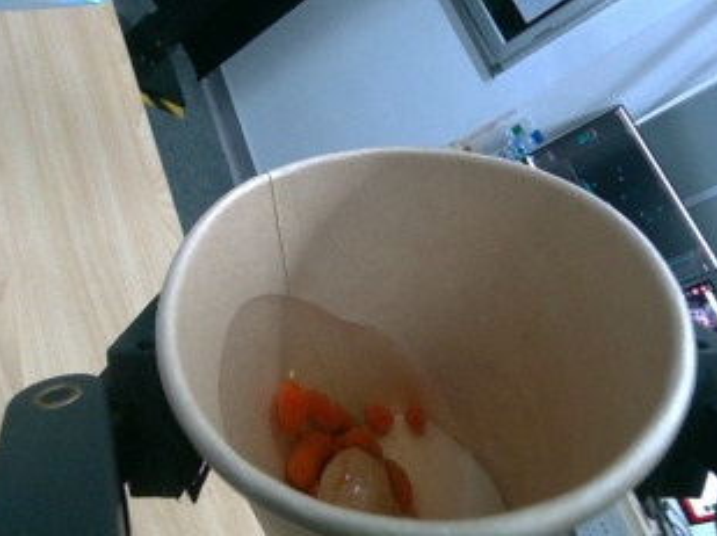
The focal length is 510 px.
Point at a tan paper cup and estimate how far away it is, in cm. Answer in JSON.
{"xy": [400, 274], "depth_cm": 11.8}
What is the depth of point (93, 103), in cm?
49.4
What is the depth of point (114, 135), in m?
0.50
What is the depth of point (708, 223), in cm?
173.5
